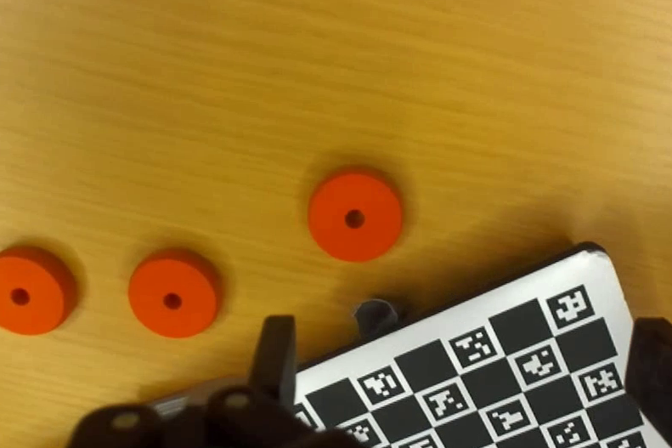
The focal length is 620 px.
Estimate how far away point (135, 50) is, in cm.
22.4
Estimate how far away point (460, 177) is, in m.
0.239
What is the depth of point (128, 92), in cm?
22.9
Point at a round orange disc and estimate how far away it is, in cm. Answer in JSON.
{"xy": [176, 294], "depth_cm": 25.3}
